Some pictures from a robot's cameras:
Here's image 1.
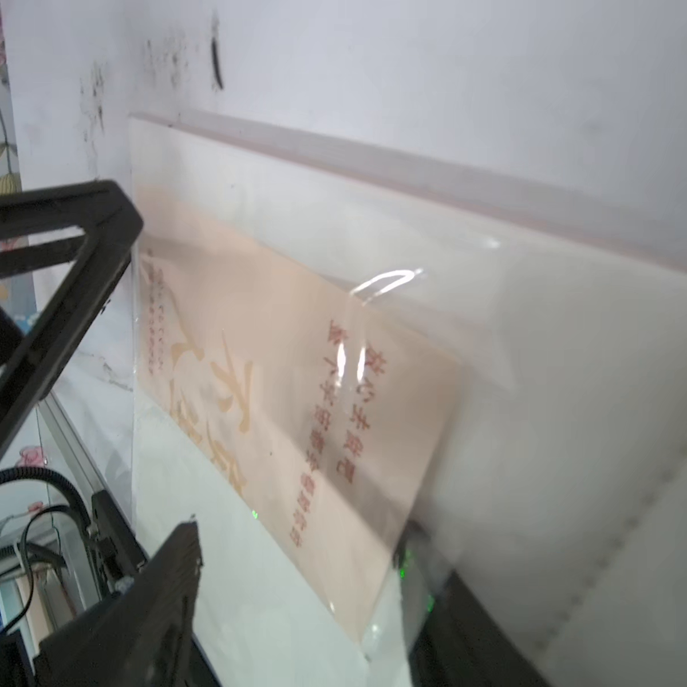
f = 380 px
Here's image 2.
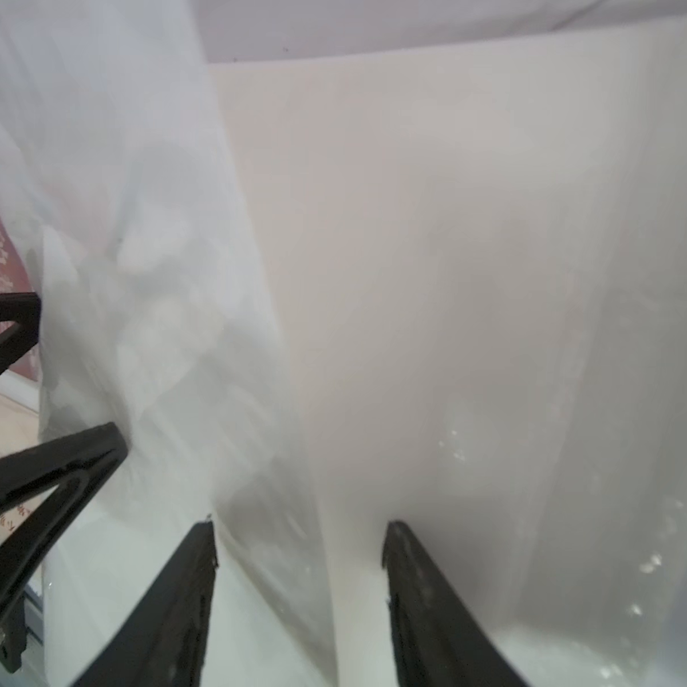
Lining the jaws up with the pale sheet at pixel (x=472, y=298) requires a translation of 4.0 centimeters right and 5.5 centimeters up.
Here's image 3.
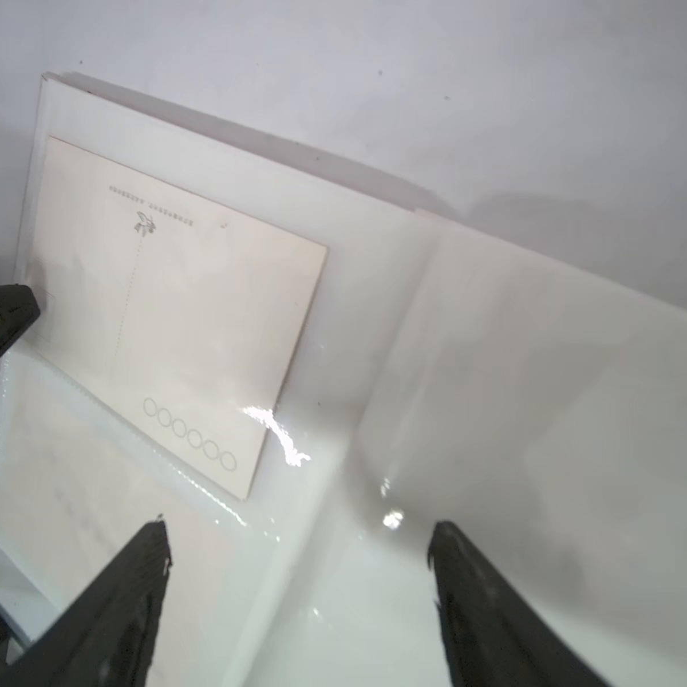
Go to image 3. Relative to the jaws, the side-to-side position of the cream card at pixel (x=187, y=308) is 4.4 centimeters left.
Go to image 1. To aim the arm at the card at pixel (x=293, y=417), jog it 0.2 centimeters left and 1.6 centimeters up.
